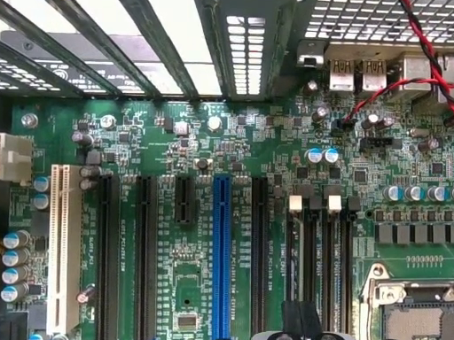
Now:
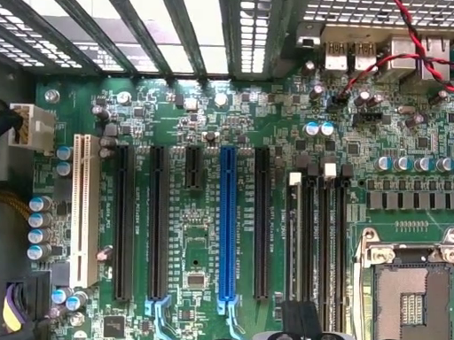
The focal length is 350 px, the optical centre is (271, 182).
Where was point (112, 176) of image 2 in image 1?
[95, 208]
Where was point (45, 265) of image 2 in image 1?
[22, 305]
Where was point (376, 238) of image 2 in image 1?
[385, 275]
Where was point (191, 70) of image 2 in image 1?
[180, 91]
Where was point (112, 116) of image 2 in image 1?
[95, 142]
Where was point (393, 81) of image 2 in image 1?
[405, 101]
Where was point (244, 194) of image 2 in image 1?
[240, 227]
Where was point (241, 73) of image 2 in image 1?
[236, 94]
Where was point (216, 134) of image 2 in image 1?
[209, 161]
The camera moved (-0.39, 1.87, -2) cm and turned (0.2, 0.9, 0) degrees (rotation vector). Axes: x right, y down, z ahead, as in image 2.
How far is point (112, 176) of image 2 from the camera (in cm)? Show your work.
Match in image 1: (95, 208)
Lens distortion: small
With the camera's turn undone = (95, 208) rotated by (-0.2, -0.9, 0) degrees = (88, 209)
Disparity in y = 209 - 176 = 33 px
Pixels from centre = 209 - 182 = 27 px
Depth = (focal length * move down - pixels from centre * move ahead) / disparity = (350 * 1.87 - 27 * (-2)) / 33 = (654.5 - (-54)) / 33 = 708.5 / 33 = 21.5 cm
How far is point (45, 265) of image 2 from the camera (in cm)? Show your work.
Match in image 1: (22, 305)
Lens distortion: small
With the camera's turn undone = (22, 305) rotated by (-0.2, -0.9, 0) degrees = (13, 308)
Disparity in y = 308 - 265 = 43 px
Pixels from centre = 308 - 182 = 126 px
Depth = (focal length * move down - pixels from centre * move ahead) / disparity = (350 * 1.87 - 126 * (-2)) / 43 = (654.5 - (-252)) / 43 = 906.5 / 43 = 21.1 cm
